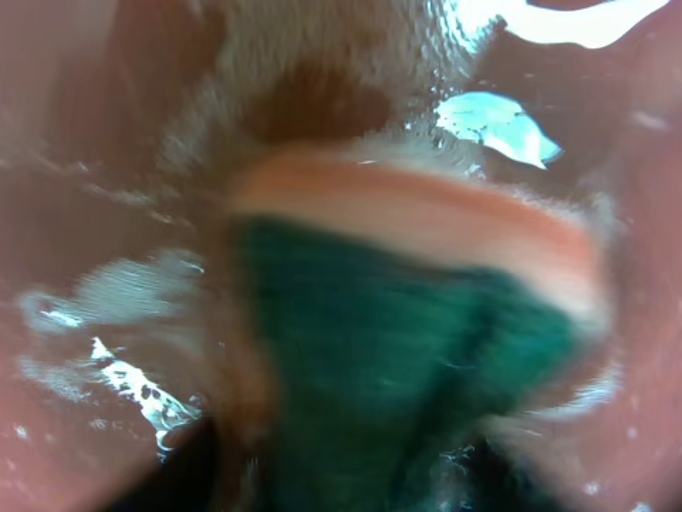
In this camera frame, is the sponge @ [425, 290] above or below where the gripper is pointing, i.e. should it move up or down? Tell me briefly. Up, in its own frame.
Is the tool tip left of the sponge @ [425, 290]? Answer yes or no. yes
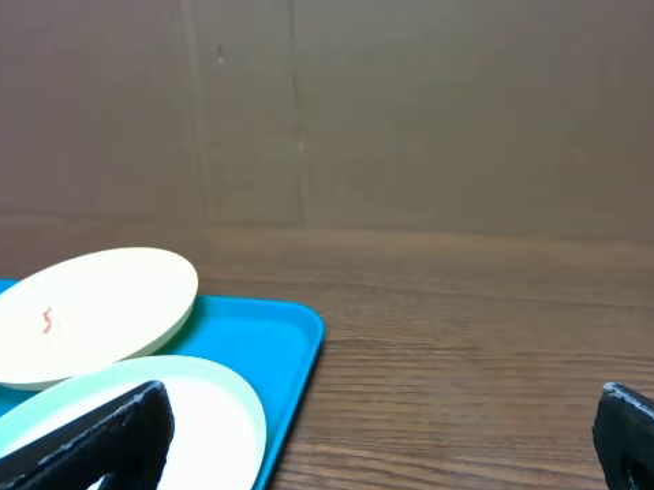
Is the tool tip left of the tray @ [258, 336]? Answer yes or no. no
